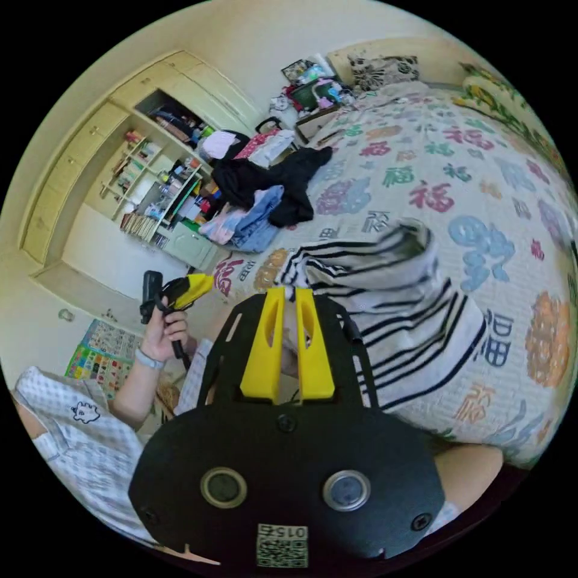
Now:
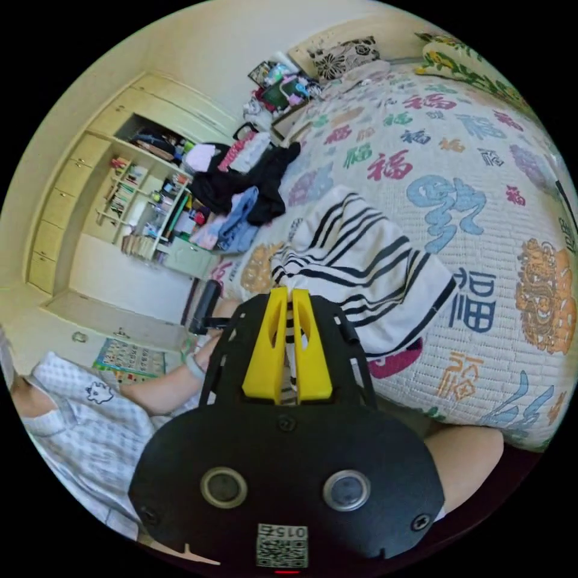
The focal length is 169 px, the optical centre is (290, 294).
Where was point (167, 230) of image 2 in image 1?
[171, 214]
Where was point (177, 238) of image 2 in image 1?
[179, 223]
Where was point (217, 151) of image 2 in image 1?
[236, 140]
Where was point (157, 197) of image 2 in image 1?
[166, 178]
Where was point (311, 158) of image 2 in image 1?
[344, 167]
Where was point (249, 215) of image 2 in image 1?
[271, 214]
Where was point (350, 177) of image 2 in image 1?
[389, 198]
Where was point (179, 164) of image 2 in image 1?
[194, 148]
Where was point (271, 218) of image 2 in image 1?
[296, 222]
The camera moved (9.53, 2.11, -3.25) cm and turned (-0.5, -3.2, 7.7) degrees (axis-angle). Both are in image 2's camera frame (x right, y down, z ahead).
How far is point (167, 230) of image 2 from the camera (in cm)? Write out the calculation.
Same point in image 1: (171, 214)
Lens distortion: too large to triangulate
Depth by eye ≈ 202.6 cm
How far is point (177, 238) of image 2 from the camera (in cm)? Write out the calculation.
Same point in image 1: (179, 223)
Lens distortion: too large to triangulate
Depth by eye ≈ 212.7 cm
